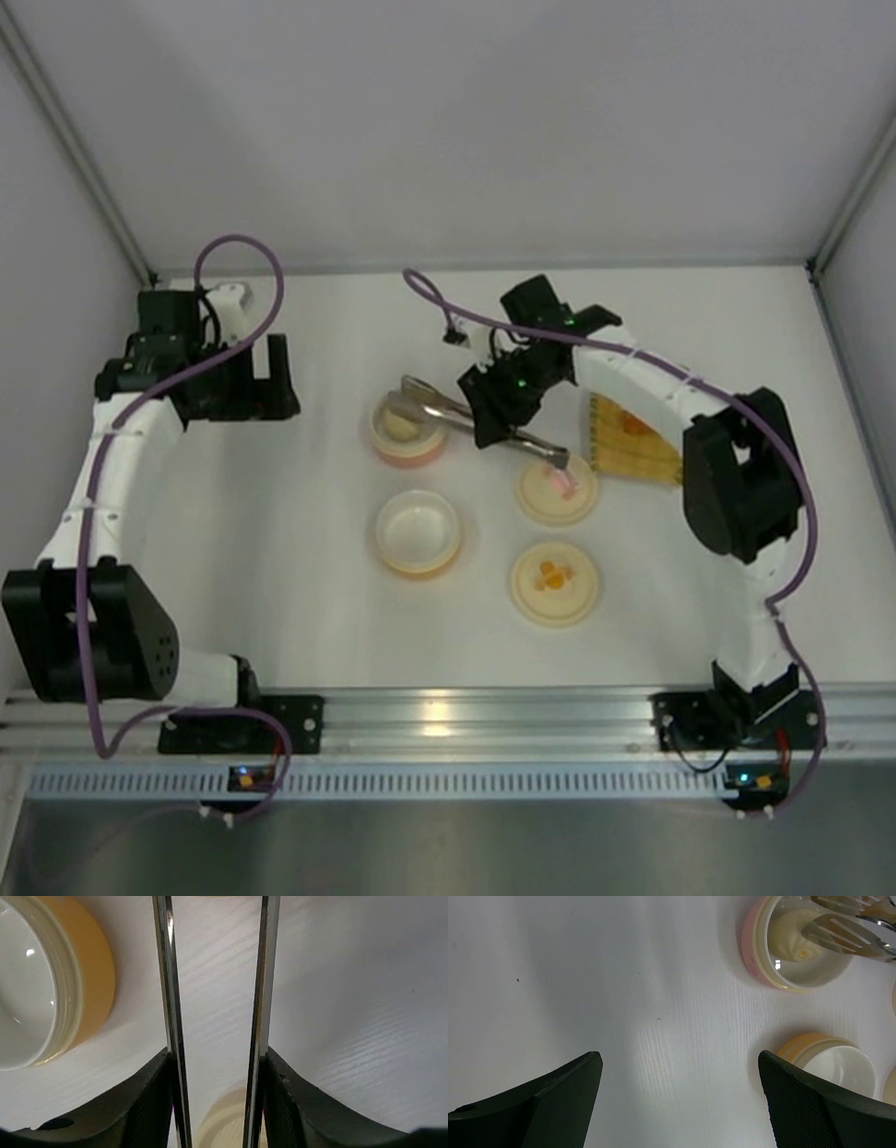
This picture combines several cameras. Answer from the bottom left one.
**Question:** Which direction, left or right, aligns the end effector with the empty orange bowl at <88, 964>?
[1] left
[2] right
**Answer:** 1

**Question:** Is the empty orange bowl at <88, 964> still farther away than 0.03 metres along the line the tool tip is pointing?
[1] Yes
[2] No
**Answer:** 1

